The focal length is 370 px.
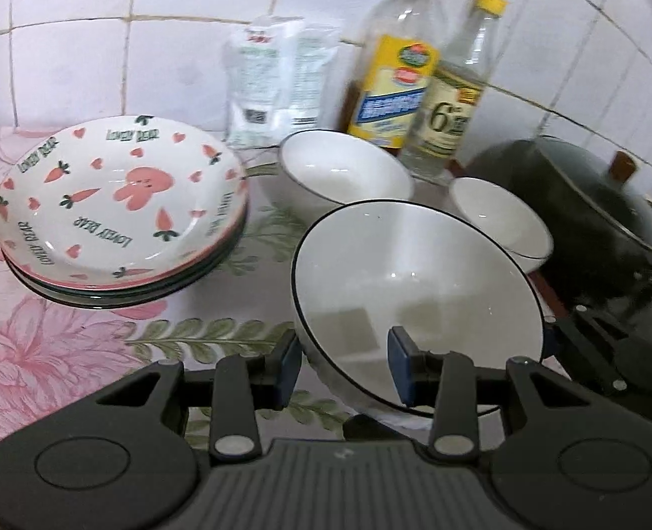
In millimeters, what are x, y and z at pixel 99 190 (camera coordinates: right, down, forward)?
(-183, -58, 257)

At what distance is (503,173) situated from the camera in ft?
1.898

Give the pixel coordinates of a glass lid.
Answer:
(596, 188)

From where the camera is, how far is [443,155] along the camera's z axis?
0.441 meters

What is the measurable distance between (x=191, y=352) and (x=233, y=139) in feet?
0.818

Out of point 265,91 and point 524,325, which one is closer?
point 524,325

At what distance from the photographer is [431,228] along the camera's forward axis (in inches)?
7.70

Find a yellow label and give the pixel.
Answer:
(400, 75)

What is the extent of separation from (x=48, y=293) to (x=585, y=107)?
0.760 metres

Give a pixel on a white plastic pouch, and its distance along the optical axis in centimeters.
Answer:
(278, 80), 34.7 centimeters

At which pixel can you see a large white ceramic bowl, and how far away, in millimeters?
[417, 281], 200 millimeters

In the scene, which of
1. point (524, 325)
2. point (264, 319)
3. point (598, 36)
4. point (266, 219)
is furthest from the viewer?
point (598, 36)

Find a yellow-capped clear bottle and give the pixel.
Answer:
(457, 106)

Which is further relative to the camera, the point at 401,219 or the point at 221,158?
the point at 221,158

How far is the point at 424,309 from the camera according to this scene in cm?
19.4

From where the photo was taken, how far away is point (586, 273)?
1.205ft

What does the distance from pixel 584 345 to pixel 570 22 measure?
0.506 meters

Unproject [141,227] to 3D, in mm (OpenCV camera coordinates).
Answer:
(-132, -26, 245)

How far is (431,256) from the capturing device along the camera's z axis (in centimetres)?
19.9

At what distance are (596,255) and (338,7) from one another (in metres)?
0.402

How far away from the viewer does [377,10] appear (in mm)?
336

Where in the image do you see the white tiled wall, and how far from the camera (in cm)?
(187, 15), 30.1 cm

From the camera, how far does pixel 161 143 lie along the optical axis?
0.302 meters
